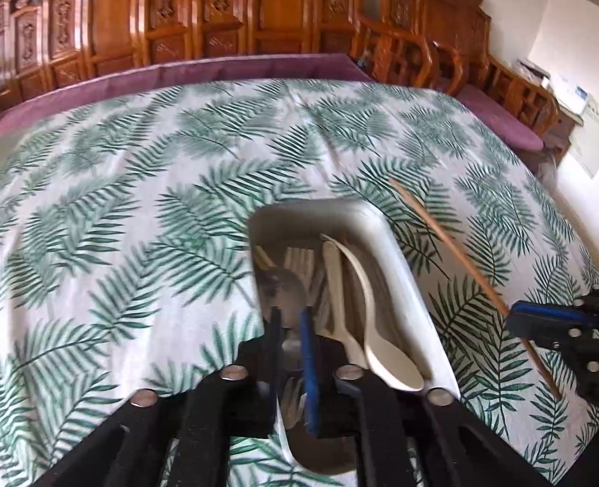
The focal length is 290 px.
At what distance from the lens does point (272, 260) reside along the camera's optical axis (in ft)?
0.851

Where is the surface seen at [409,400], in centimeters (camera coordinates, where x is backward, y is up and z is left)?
(-7.3, -4.6, -3.2)

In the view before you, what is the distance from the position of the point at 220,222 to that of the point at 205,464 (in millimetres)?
266

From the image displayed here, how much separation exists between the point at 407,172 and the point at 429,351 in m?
0.279

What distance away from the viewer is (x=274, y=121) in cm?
43.6

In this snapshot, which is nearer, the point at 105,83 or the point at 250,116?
the point at 250,116

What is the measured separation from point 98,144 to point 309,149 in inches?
13.33

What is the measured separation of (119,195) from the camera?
0.305 metres

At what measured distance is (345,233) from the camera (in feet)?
0.940

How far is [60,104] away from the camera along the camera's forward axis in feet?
2.288

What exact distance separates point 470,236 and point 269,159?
0.282 metres

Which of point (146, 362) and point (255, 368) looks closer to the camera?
point (255, 368)

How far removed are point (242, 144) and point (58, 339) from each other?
0.334 metres

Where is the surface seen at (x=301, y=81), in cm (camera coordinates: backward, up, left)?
(-55.9, 34.8, -0.6)

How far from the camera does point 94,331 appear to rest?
204 mm

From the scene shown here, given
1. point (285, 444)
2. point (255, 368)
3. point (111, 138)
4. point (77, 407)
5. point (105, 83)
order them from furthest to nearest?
point (105, 83), point (111, 138), point (77, 407), point (285, 444), point (255, 368)

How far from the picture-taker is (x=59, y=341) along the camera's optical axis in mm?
189

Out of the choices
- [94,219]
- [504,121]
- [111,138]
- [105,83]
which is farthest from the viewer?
[504,121]

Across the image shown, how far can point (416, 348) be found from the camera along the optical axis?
21.0 cm

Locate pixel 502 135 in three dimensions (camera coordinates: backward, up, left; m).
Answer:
(-0.855, 0.409, -0.773)

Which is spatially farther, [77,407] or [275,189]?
[275,189]

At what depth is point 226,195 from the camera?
1.056 ft

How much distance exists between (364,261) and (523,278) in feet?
0.775
